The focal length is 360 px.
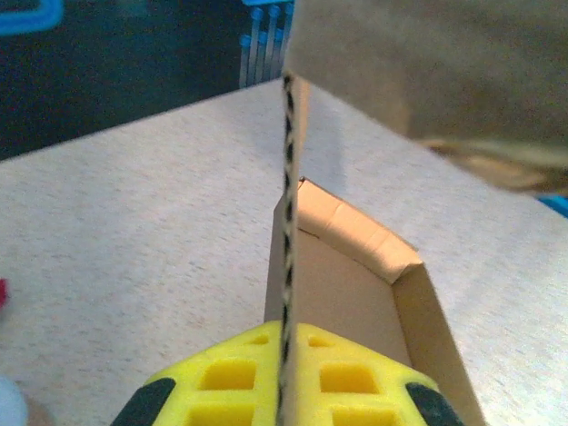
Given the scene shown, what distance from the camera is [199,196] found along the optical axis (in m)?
0.44

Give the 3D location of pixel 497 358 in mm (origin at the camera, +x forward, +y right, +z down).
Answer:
(364, 223, 152)

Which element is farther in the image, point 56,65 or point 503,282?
point 503,282

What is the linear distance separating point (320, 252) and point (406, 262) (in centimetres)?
8.7

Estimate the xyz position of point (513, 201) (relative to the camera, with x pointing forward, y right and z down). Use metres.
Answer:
(0.555, 0.364, -0.019)

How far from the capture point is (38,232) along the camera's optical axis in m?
0.37

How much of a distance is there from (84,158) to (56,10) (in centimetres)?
16.6

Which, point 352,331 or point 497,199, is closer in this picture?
point 352,331

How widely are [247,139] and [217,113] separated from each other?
78 millimetres

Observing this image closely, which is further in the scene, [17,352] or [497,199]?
[497,199]

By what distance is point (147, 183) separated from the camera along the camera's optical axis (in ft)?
1.45

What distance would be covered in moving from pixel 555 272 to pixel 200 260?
459mm

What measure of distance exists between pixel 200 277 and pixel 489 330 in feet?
1.05

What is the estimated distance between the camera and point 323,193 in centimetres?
29.4

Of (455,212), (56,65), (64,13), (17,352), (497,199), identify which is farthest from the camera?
(497,199)

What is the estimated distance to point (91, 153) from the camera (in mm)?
460

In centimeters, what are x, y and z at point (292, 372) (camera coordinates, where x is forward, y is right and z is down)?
(6.7, 0.2, 3.0)

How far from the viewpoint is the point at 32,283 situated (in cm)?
33.1

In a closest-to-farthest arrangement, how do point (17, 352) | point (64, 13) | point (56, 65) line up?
point (17, 352), point (64, 13), point (56, 65)

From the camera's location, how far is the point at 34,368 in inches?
11.23

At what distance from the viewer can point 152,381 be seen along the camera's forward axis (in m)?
0.06

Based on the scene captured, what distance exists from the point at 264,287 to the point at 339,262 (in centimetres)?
9.8

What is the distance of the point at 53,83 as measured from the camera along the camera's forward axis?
1.357 feet
